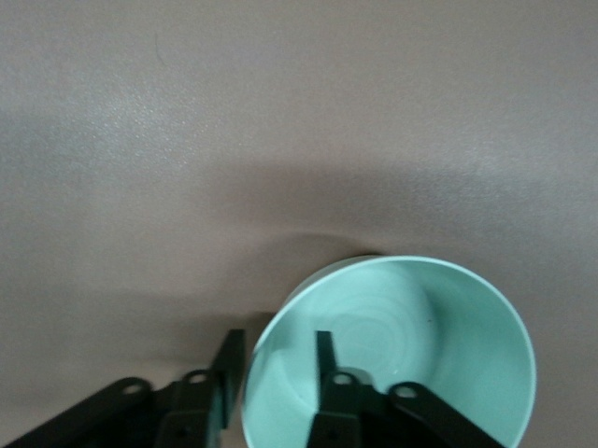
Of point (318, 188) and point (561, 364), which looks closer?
point (318, 188)

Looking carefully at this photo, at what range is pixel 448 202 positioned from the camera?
178mm

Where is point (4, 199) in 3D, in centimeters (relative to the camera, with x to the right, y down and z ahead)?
(-13.2, -1.3, 16.0)

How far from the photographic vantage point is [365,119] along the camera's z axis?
16.7 cm

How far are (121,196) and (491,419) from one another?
0.20m

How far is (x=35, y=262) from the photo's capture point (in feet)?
0.54

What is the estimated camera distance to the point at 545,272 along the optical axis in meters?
0.19

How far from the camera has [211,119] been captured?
0.16 meters

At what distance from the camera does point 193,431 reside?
0.282 feet

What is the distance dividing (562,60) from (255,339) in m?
0.20

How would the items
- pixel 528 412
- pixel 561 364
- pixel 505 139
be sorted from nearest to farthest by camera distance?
pixel 528 412
pixel 505 139
pixel 561 364

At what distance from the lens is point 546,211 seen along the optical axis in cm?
18.3

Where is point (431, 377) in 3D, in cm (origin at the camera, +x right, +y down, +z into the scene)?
(6.8, 7.9, 18.9)

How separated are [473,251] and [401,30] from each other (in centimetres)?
11.2

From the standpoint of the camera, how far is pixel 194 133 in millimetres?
162

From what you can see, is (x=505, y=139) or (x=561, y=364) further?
(x=561, y=364)

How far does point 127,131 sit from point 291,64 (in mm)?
79

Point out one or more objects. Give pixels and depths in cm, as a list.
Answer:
- bowl [410, 327]: 18.5 cm
